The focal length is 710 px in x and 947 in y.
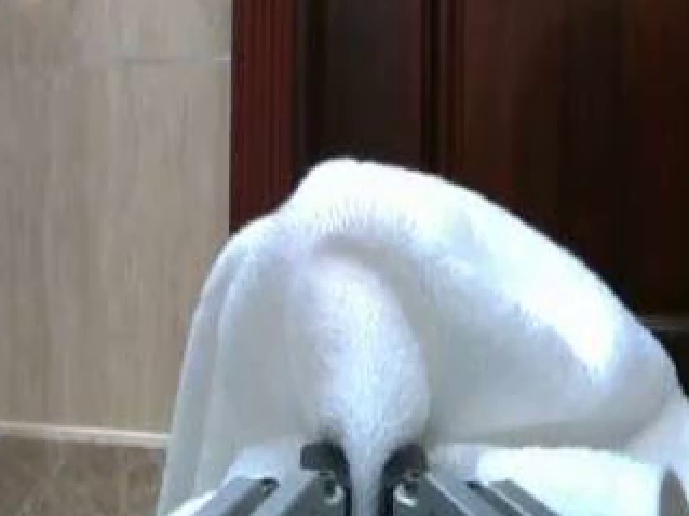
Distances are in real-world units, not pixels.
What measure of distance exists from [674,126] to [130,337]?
595mm

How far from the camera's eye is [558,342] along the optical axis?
203mm

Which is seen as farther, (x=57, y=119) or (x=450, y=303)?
(x=57, y=119)

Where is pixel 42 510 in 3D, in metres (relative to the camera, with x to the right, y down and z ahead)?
(-0.296, 0.184, 0.677)

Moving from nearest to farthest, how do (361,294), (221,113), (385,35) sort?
(361,294), (221,113), (385,35)

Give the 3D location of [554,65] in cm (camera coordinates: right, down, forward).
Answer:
(22.8, -15.9, 77.0)

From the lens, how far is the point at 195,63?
704mm

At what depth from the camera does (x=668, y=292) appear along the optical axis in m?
0.756

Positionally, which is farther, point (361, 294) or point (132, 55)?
point (132, 55)

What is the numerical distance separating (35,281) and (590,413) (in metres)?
0.632

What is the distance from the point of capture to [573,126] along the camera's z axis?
0.767 meters

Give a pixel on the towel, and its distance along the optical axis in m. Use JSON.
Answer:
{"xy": [446, 329], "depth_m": 0.199}

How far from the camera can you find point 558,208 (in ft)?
2.513

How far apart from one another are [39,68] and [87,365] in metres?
0.238

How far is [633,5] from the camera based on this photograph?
0.765 meters

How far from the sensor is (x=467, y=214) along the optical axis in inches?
8.38

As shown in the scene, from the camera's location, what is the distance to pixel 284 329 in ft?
0.661

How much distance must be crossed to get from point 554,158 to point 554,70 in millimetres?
73
